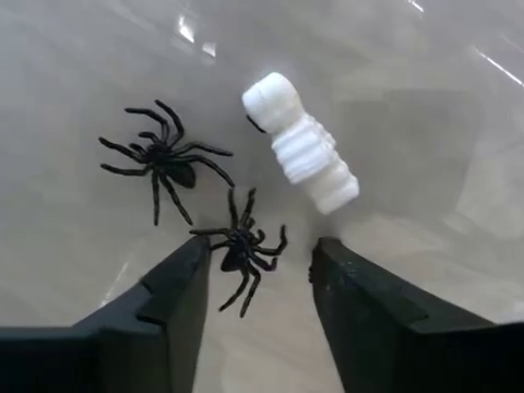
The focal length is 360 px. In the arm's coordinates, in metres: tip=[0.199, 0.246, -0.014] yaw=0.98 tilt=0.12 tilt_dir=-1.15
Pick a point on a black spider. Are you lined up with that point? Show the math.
Black spider: pixel (245, 250)
Going straight down, the gripper lands at: (268, 254)
Error right in the image ≈ -0.007 m
Error up in the image ≈ 0.009 m
Image right, in the arm's axes = (cos(yaw), sin(yaw)) = (cos(0.98), sin(0.98)) = (0.557, 0.830)
Image up, in the arm's axes = (-sin(yaw), cos(yaw)) = (-0.830, 0.557)
Move = error right × image right + error up × image up = -0.007 × (0.557, 0.830) + 0.009 × (-0.830, 0.557) = (-0.011, -0.001) m
Target = tip + move = (0.199, 0.246) + (-0.011, -0.001) = (0.188, 0.245) m
Distance to move = √((-0.011)² + (-0.001)²) = 0.011 m
Lined up (within 0.02 m)? 0.011 < 0.02, so yes
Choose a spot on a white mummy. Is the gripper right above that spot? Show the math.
White mummy: pixel (299, 142)
Going straight down, the gripper lands at: (268, 254)
Error right in the image ≈ 0.006 m
Error up in the image ≈ 0.040 m
Image right, in the arm's axes = (cos(yaw), sin(yaw)) = (cos(0.98), sin(0.98)) = (0.557, 0.830)
Image up, in the arm's axes = (-sin(yaw), cos(yaw)) = (-0.830, 0.557)
Move = error right × image right + error up × image up = 0.006 × (0.557, 0.830) + 0.040 × (-0.830, 0.557) = (-0.030, 0.027) m
Target = tip + move = (0.199, 0.246) + (-0.030, 0.027) = (0.169, 0.273) m
Distance to move = √((-0.030)² + 0.027²) = 0.040 m
Lined up (within 0.02 m)? 0.040 ≥ 0.02, so no
